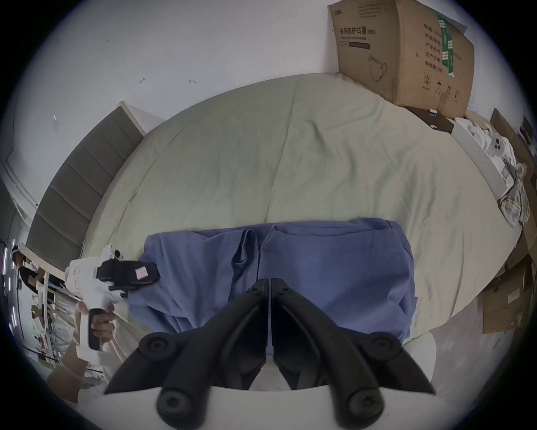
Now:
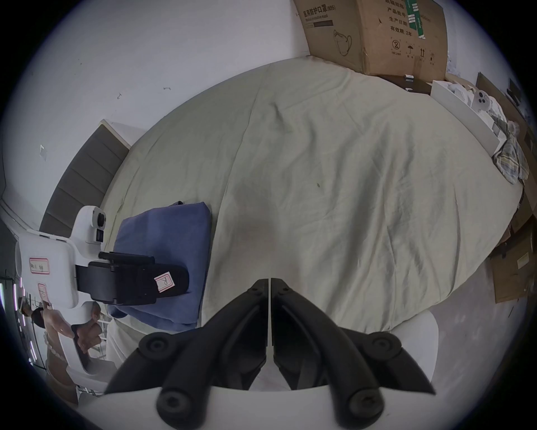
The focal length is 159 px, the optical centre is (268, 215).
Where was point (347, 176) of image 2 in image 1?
[382, 211]
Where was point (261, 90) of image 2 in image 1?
[295, 103]
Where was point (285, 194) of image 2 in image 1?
[329, 221]
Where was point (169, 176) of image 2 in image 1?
[196, 176]
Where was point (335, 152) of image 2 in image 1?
[373, 186]
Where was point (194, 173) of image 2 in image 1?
[227, 179]
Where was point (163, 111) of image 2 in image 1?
[185, 104]
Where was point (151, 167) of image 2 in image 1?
[172, 161]
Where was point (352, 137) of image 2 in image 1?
[387, 173]
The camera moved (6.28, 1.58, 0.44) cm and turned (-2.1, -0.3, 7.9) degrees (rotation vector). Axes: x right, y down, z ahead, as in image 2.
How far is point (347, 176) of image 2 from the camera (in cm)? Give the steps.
Match in image 1: (382, 211)
Lens distortion: too large to triangulate
Estimated depth ≈ 18.9 cm
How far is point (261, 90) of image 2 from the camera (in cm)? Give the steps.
Match in image 1: (295, 103)
Lens distortion: too large to triangulate
Estimated depth ≈ 41.2 cm
